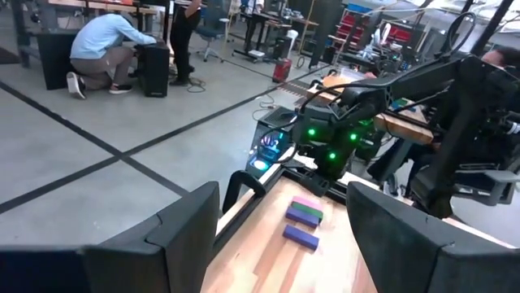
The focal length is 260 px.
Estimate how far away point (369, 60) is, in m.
2.547
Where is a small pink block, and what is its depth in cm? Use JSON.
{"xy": [298, 199], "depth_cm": 67.1}
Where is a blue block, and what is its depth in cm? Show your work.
Position in the image: (293, 233)
Edge pixels: (284, 229), (317, 244)
Size in pixels = √((317 − 284)² + (244 − 229)²) = 36 px
True size ≈ 7.3 cm
Depth = focal length × true size ÷ size in pixels = 260 × 7.3 ÷ 36 = 52.7 cm
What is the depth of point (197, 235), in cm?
7.8
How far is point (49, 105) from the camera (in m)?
2.327
